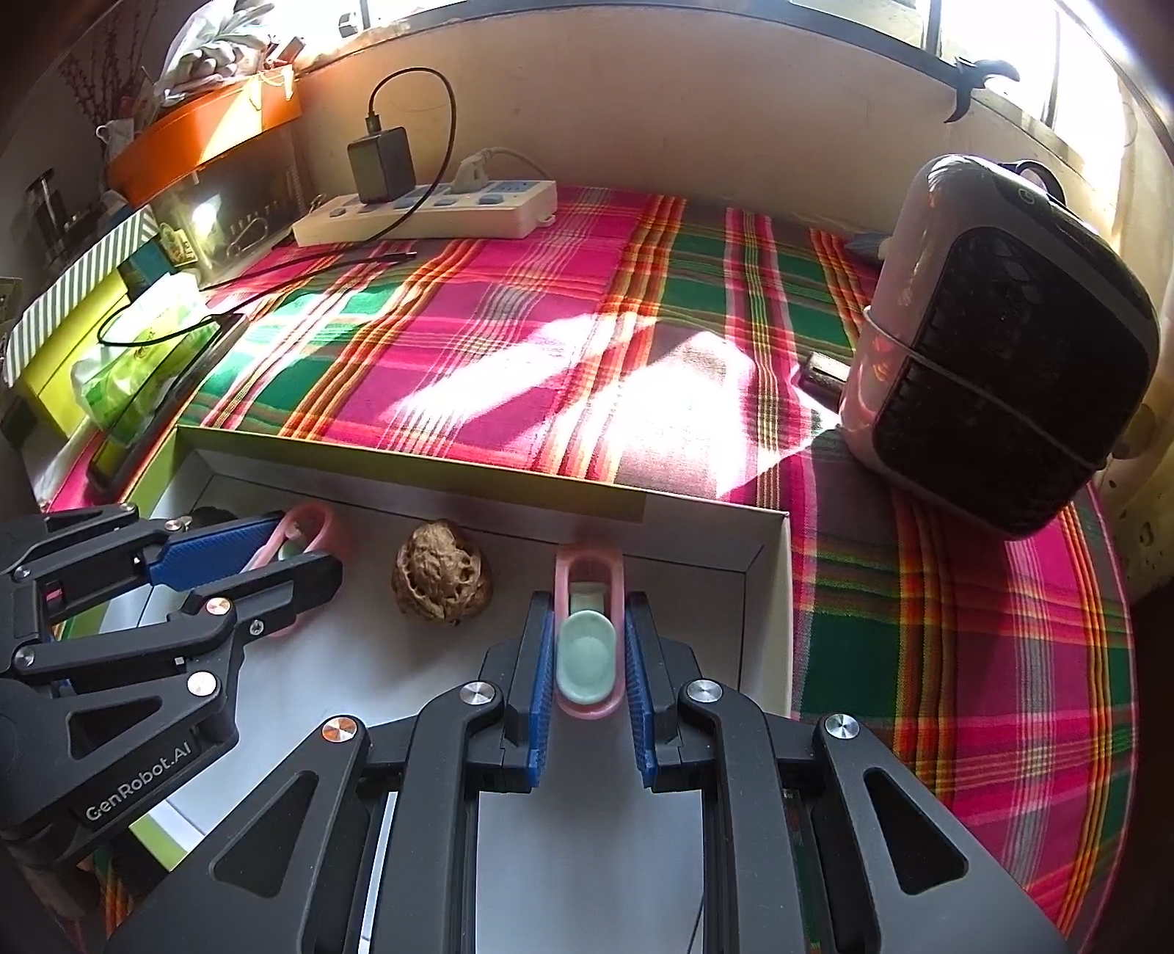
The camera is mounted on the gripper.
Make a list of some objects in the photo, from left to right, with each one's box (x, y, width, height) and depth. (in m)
- white shallow box: [134, 429, 658, 525], 0.089 m
- white power strip: [293, 180, 264, 67], 0.266 m
- black power adapter: [348, 117, 69, 87], 0.271 m
- brown walnut: [392, 520, 100, 105], 0.111 m

